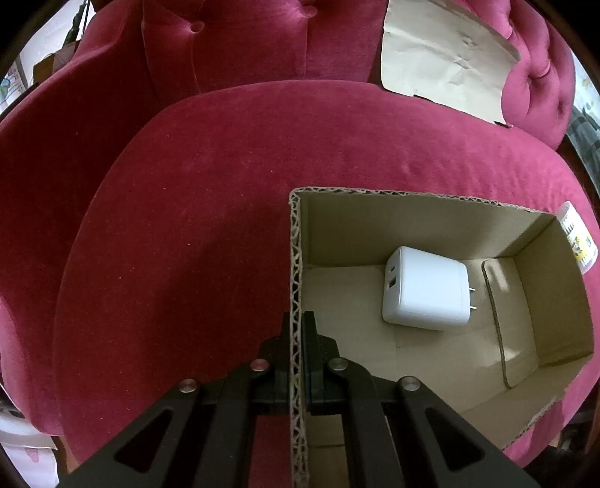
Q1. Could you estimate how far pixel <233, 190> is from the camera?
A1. Roughly 18.1 cm.

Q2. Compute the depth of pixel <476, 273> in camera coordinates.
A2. 14.0 cm, roughly.

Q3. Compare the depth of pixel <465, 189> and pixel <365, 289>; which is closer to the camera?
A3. That's pixel <365, 289>.

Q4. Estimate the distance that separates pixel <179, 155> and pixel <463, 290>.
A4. Roughly 28.1 cm in a straight line.

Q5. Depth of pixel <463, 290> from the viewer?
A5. Maybe 10.9 cm.

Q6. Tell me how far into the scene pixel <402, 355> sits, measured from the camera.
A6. 12.0 cm, roughly.

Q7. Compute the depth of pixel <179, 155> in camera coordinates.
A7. About 21.1 cm.

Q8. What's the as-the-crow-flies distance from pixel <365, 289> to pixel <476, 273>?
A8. About 9.9 cm, straight-line.

